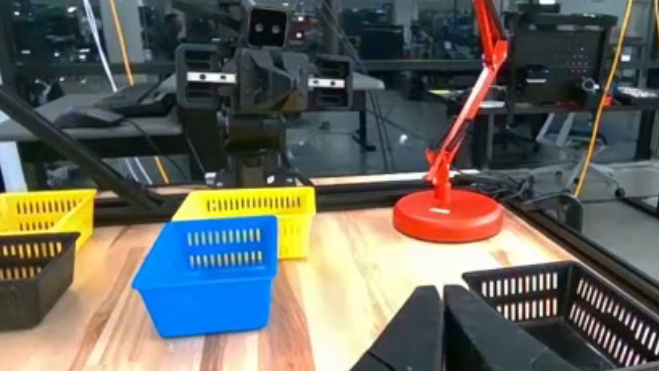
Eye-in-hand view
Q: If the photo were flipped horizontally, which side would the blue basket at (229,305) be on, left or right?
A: Right
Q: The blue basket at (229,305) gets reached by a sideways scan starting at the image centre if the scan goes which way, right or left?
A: Left
